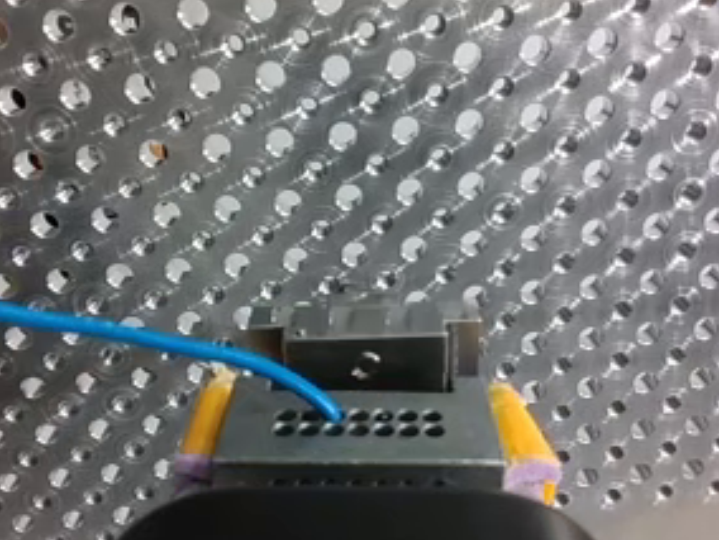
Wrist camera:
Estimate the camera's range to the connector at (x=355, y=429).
Approximately 11.3 cm.
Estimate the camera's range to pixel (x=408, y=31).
Approximately 22.6 cm.
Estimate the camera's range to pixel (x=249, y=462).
Approximately 10.7 cm.
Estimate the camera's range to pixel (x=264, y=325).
Approximately 12.8 cm.
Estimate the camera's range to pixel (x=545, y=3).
Approximately 22.4 cm.
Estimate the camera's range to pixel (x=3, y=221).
Approximately 24.4 cm.
